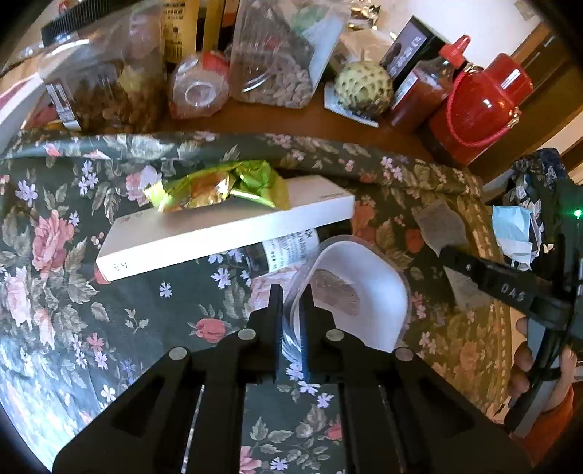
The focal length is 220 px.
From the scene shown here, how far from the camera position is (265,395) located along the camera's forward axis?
0.12m

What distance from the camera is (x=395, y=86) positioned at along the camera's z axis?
0.23 m

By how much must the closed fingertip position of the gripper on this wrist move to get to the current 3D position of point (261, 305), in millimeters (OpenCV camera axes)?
(-19, 10, 7)

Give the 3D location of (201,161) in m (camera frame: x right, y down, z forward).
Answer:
(-0.058, -0.048, 0.132)

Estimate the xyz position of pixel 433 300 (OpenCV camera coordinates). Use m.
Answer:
(0.134, 0.061, 0.176)

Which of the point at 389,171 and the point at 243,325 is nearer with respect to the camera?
the point at 243,325

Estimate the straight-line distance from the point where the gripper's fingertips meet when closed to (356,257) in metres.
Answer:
0.05

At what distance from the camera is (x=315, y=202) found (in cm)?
12.6

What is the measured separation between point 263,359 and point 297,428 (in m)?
0.10

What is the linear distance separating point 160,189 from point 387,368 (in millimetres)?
116

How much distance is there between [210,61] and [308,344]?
0.21m

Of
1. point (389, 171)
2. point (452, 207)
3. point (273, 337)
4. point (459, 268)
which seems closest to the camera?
point (273, 337)

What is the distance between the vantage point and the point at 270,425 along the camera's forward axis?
0.11 metres

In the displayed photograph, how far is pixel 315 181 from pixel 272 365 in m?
0.12

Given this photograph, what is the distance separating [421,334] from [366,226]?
0.11 m

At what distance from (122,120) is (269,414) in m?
0.24

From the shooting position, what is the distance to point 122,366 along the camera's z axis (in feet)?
0.32

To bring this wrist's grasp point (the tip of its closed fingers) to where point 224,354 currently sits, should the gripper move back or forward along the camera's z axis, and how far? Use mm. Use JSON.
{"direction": "back", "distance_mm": 65}

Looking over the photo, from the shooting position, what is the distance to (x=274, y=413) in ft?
0.37

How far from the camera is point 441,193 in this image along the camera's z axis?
0.23 m

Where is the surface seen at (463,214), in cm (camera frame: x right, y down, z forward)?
(23.2, -2.7, 23.7)

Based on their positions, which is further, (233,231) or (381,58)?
(381,58)

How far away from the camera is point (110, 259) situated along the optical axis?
87 mm

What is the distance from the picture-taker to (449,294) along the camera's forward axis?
0.18 metres

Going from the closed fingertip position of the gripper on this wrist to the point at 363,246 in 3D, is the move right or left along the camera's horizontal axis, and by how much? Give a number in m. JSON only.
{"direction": "right", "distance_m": 0.044}

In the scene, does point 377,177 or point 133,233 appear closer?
point 133,233

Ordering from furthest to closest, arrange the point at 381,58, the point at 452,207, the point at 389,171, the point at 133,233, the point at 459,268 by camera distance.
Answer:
the point at 381,58
the point at 452,207
the point at 389,171
the point at 459,268
the point at 133,233
